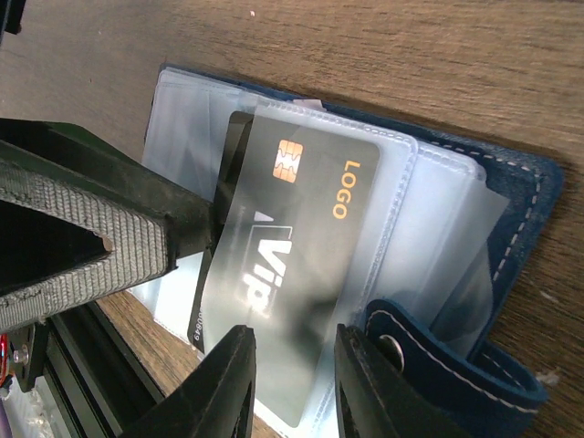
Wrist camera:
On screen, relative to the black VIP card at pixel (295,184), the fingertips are lower.
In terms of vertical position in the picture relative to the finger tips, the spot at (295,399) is further down.
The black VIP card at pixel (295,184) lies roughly 4.4 centimeters from the fingertips.
